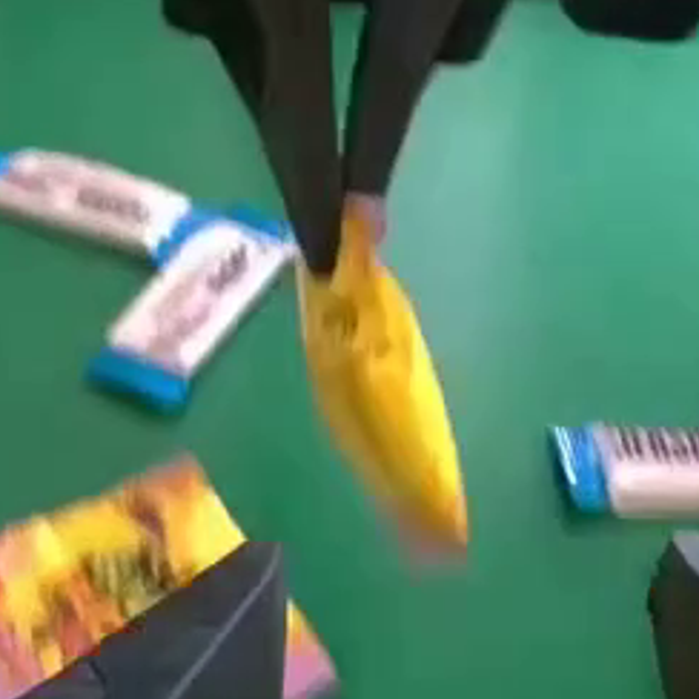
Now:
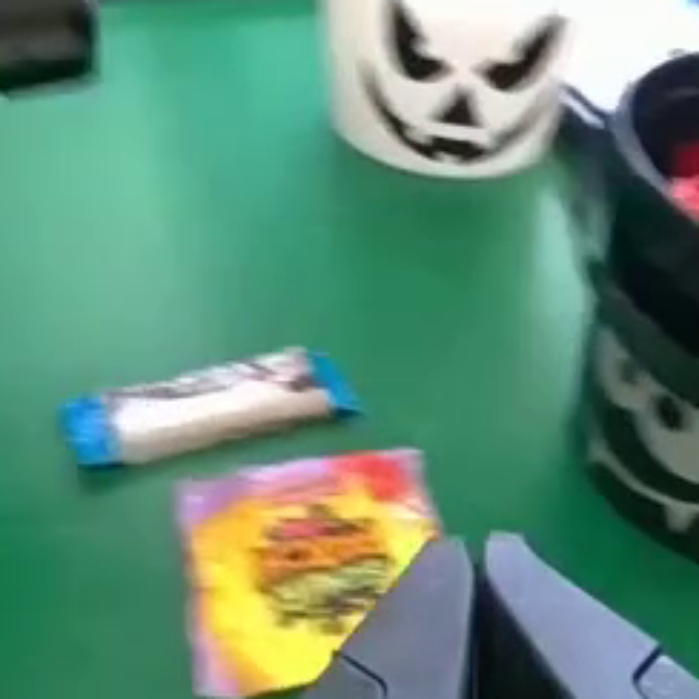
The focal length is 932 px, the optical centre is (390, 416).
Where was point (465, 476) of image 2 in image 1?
out of view
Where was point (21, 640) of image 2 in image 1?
[498, 673]
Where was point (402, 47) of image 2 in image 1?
out of view
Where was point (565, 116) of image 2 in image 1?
out of view
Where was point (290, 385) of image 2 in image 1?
out of view
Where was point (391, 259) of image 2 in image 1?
out of view
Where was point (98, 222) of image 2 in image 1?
[586, 239]
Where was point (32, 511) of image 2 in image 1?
[513, 536]
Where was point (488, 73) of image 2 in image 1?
out of view
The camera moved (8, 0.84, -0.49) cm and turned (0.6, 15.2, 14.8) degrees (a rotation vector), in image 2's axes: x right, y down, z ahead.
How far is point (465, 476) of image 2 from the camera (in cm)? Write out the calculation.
Match in image 1: out of view, so can't triangulate
Depth: about 31.0 cm
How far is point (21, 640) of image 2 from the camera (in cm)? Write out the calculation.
Match in image 1: (498, 673)
Lens distortion: small
Corrected for the turn = (498, 673) rotated by (-0.6, -15.2, -14.8) degrees = (316, 678)
Disparity in x = 316 - 21 = 295 px
Pixels from centre = 316 - 390 = -74 px
Depth = (focal length * move right - pixels from centre * move ahead) / disparity = (932 * 8 - (-74) * (-0.49)) / 295 = (7456 - 36.26) / 295 = 7419.74 / 295 = 25.2 cm
